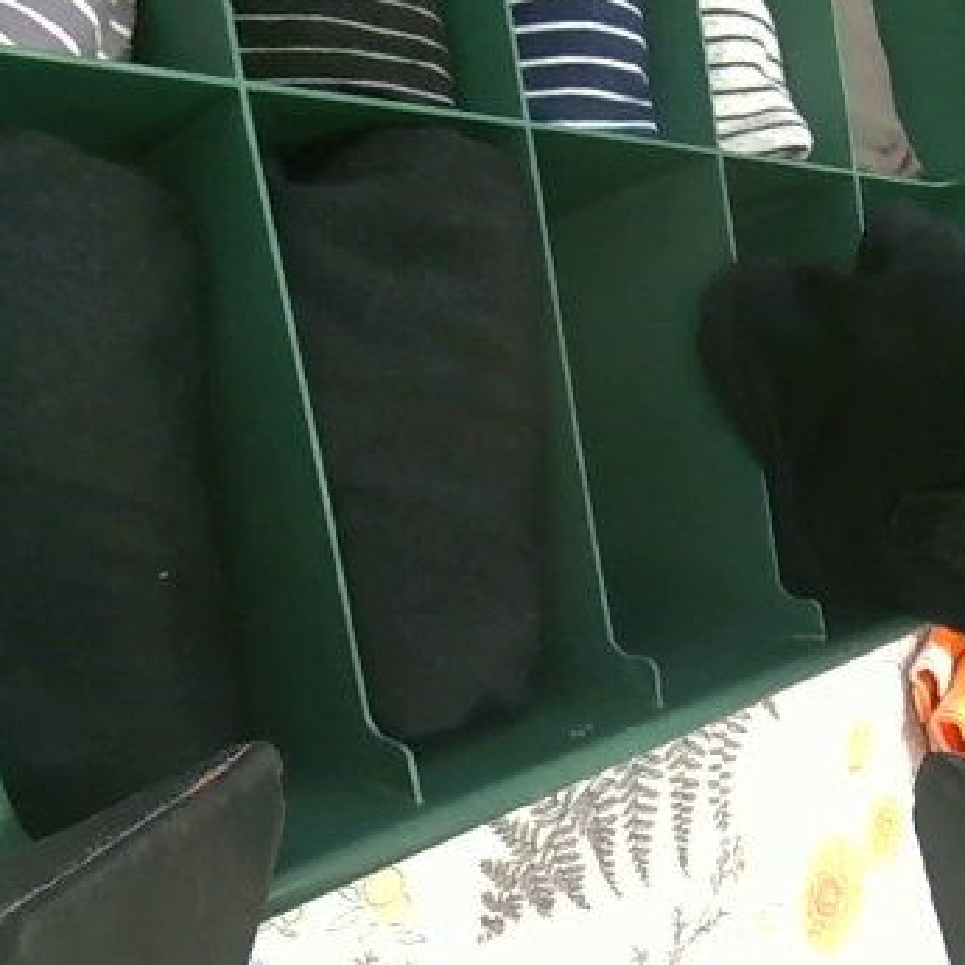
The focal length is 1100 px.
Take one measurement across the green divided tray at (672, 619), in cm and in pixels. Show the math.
Real span ≈ 12.4 cm
Edge pixels: (377, 102), (377, 868)
Apparent span = 868 - 102 = 766 px
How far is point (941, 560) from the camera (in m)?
0.25
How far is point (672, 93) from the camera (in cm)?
24.2
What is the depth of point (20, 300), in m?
0.15
